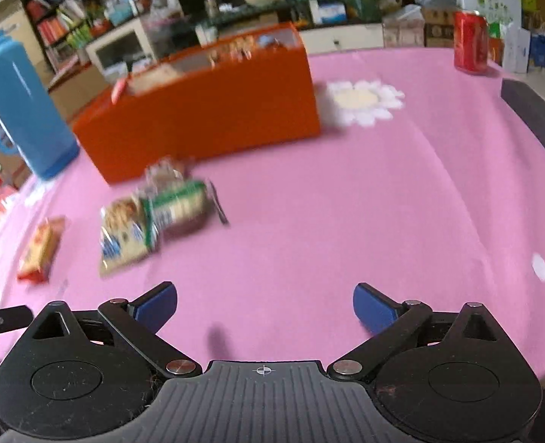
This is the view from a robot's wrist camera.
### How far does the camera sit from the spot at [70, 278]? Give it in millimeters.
239 mm.

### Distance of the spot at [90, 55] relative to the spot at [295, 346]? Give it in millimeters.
2171 mm.

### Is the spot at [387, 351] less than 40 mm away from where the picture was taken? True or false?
False.

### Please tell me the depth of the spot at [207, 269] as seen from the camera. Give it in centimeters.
21 cm.

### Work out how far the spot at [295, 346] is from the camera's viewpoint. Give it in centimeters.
16 cm.

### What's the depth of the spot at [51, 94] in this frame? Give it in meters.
1.06 m.

